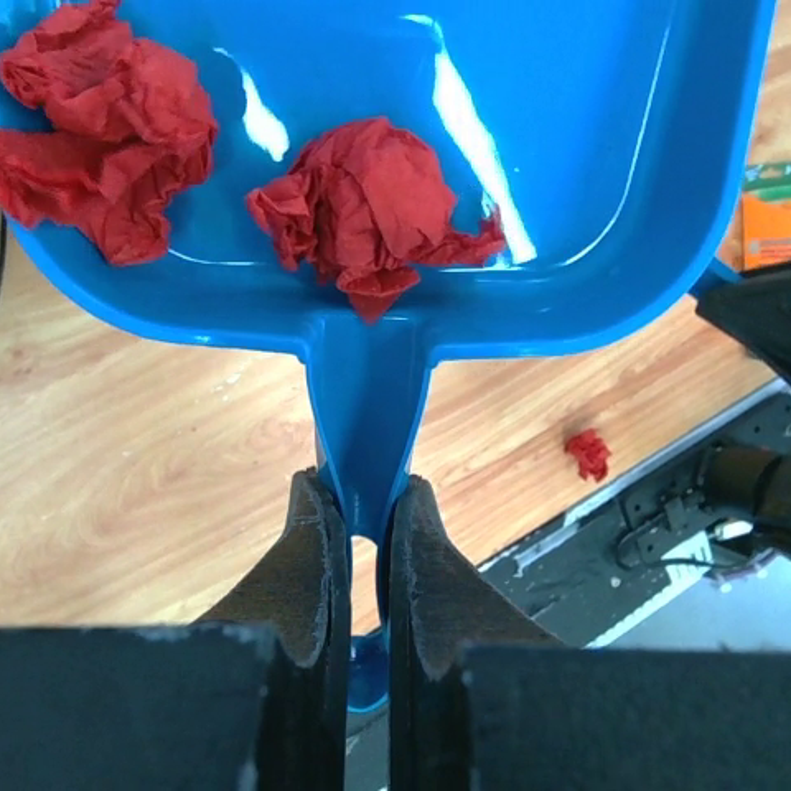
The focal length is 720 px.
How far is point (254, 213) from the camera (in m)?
0.12
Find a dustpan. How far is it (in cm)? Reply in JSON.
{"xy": [577, 102], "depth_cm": 12.3}
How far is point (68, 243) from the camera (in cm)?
11.8
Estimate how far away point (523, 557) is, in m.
0.56
